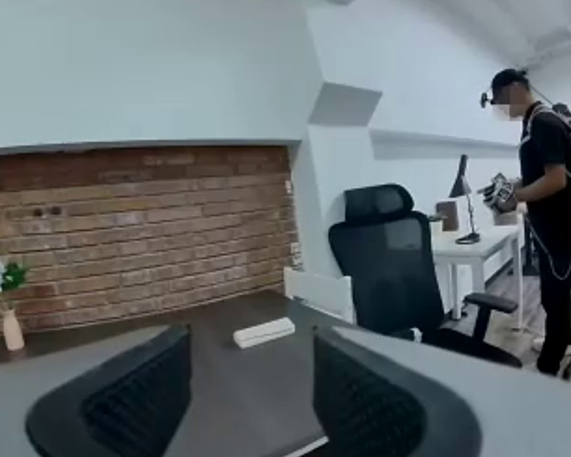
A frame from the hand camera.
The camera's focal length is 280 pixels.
(1) Taking the point at column 69, row 304 as the reference, how far behind it is the point at column 336, row 105 in depth, in millimeters? Digits only.
Solution: 348
(2) Which is the more distant of the point at column 292, row 273 and the point at column 215, row 340?
Solution: point at column 292, row 273
(3) How far off is the case @ column 264, row 329 from whoever took this picture, in millimeters? Digits only.
Solution: 779
(4) Which is the closer of the two, the point at column 36, row 321 or the point at column 312, row 34?
Solution: point at column 36, row 321
(5) What's the range from the camera to the point at column 64, row 112, in millimeters? Digits only.
Solution: 745
(6) The point at column 36, row 321 is how far from the case @ column 264, row 329, in millimeters? Digits only.
Solution: 858
